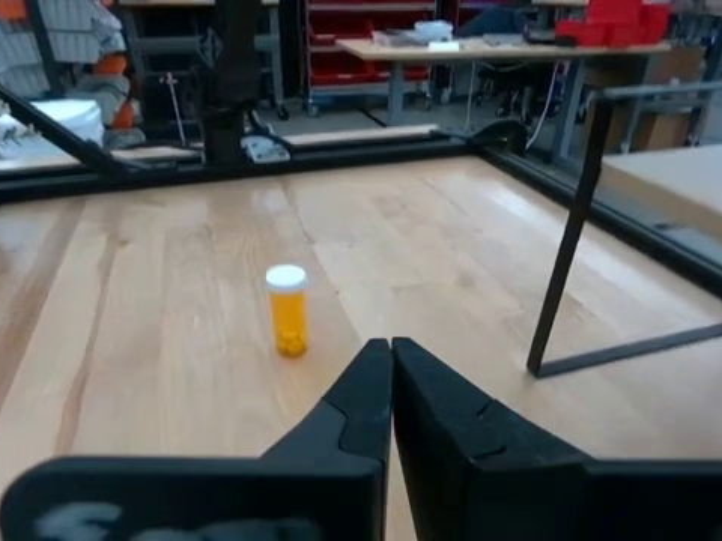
How far apart are point (x=444, y=247) and point (x=268, y=83) in real space, point to point?
(A) 207.7 cm
(B) 896.1 cm
(C) 431.4 cm
(D) 100.0 cm
Answer: C
How far apart are point (x=716, y=128) and point (x=154, y=227) in real space, point to point?
(A) 247.2 cm
(B) 72.0 cm
(C) 458.1 cm
(D) 133.4 cm
Answer: C
How far apart are point (x=143, y=376) and point (x=229, y=477) in real space, point to point?
(A) 62.7 cm
(B) 242.5 cm
(C) 123.3 cm
(D) 31.9 cm
Answer: D
Which is further into the scene, point (x=268, y=83) or point (x=154, y=227)?
(A) point (x=268, y=83)
(B) point (x=154, y=227)
Answer: A
How much distance separates the camera from point (x=229, y=477)?
(A) 5.7 cm
(B) 3.4 cm
Answer: B
Is point (x=621, y=136) less than 800 cm away from where the picture was taken?
(A) Yes
(B) No
Answer: A
Does point (x=143, y=376) lie farther from the camera than point (x=716, y=128)?
(A) No
(B) Yes
Answer: A
depth from camera for point (x=444, y=247)
(A) 98.2 cm
(B) 48.2 cm
(C) 407.8 cm
(D) 200.1 cm
Answer: B
